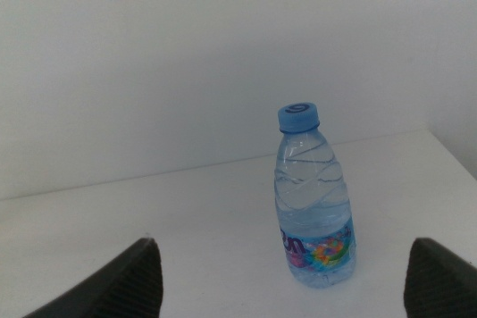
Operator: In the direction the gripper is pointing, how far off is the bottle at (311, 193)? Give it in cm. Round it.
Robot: 20cm.
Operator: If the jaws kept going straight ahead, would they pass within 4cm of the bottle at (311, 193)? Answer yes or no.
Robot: No.
